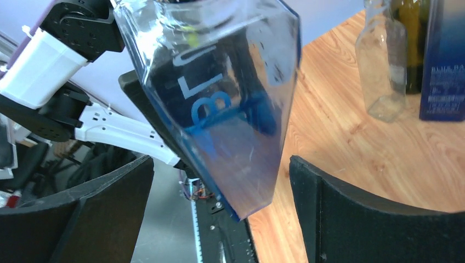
Suppose the planner flips the frame vertically. Which side, right or left, holds the bottle located at x=410, y=11? Format: JSON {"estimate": "right"}
Would the NumPy slice img[:, :img.shape[1] // 2] include the bottle located at x=410, y=11? Format: JSON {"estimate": "no"}
